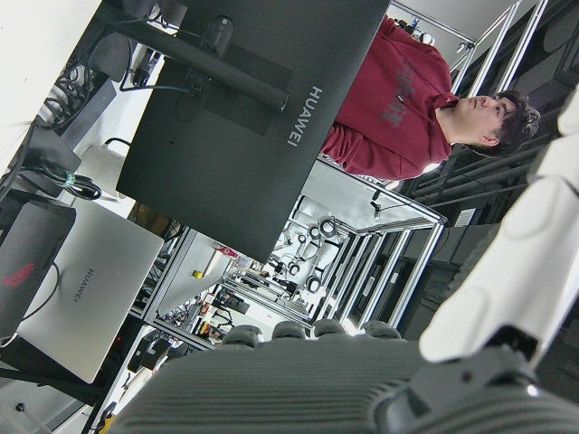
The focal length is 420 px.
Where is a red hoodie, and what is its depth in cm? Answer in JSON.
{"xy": [384, 136], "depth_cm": 143.5}
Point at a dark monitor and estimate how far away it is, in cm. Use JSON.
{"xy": [220, 162], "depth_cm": 74.3}
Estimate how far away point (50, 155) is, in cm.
66.3
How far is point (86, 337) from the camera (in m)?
0.821
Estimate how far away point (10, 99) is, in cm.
47.5
